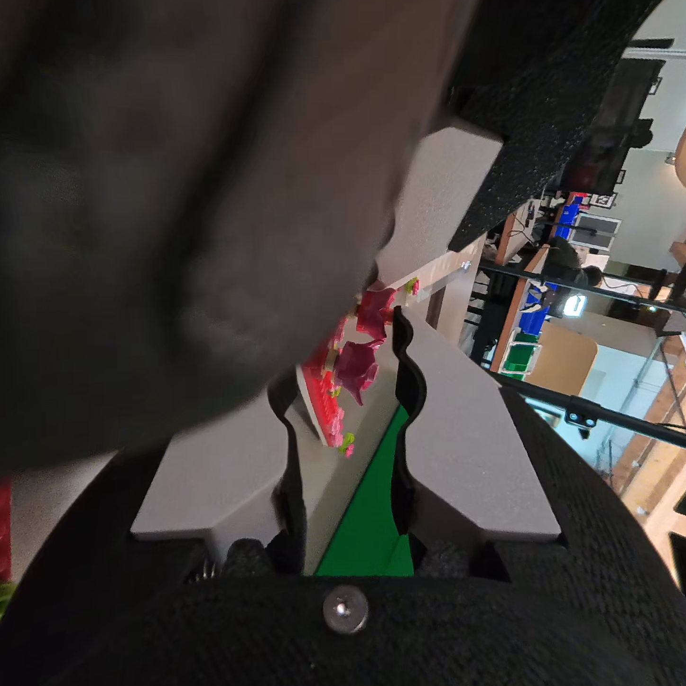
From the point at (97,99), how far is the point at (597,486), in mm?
Close to 90 millimetres.
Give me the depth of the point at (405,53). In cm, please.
The depth is 6.8 centimetres.
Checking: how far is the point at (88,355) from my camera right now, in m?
It's about 0.033 metres away.
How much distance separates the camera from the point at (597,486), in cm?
It's 6.9 centimetres away.
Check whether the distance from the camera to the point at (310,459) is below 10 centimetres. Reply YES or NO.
NO
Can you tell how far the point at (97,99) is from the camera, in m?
Roughly 0.031 metres from the viewpoint.
